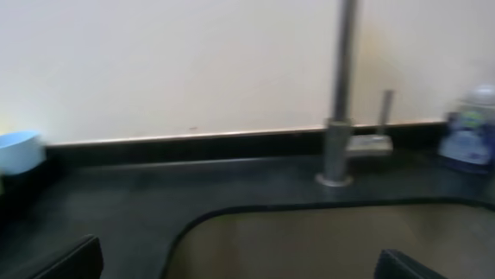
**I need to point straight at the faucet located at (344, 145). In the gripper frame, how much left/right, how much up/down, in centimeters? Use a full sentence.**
The in-plane displacement from the gripper axis to the faucet located at (344, 145) amounts to 13.5 cm right and 8.6 cm down.

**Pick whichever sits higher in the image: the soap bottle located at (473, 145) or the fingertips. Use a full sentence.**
In the image, the soap bottle located at (473, 145) appears higher than the fingertips.

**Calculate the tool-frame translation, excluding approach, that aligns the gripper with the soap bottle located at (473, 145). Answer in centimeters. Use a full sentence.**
The sideways and vertical offset from the gripper's axis to the soap bottle located at (473, 145) is 32.3 cm right and 9.4 cm down.

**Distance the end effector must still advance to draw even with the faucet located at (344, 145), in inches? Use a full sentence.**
The along-axis distance from the fingertips to the faucet located at (344, 145) works out to 10.6 in.

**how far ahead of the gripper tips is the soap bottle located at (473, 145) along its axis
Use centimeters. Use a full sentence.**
The along-axis distance from the fingertips to the soap bottle located at (473, 145) works out to 29.1 cm.

